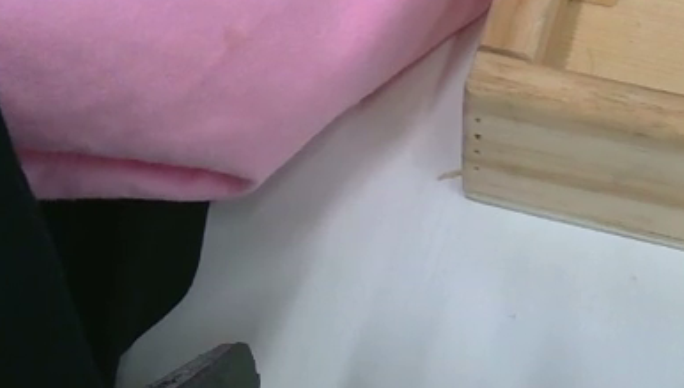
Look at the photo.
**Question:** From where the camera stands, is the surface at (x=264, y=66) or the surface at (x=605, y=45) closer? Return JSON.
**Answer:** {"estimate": "surface at (x=264, y=66)"}

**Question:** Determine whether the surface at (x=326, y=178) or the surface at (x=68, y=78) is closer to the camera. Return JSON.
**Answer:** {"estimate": "surface at (x=68, y=78)"}

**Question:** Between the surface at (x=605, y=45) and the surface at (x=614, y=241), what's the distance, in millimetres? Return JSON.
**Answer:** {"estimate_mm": 82}

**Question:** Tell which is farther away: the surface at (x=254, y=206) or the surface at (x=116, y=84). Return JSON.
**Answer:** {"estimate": "surface at (x=254, y=206)"}

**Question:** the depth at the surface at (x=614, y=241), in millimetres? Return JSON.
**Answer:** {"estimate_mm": 230}

